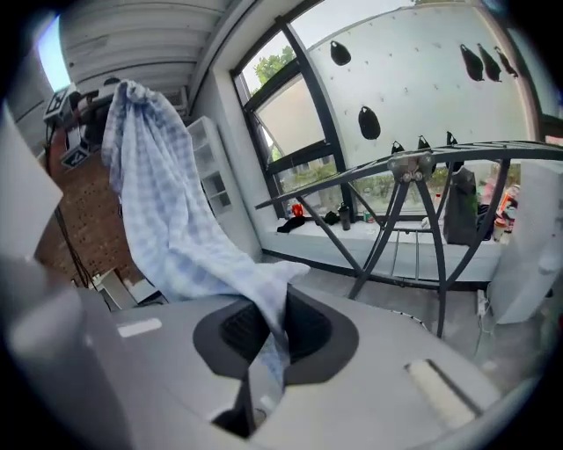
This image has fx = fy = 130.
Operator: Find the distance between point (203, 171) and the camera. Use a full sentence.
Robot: Point (203, 171) has a depth from the camera of 1385 mm.
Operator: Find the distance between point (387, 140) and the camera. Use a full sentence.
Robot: Point (387, 140) has a depth from the camera of 718 mm.
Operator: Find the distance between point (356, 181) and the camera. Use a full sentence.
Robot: Point (356, 181) has a depth from the camera of 1018 mm.
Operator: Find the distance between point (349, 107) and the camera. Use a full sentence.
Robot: Point (349, 107) has a depth from the camera of 774 mm.
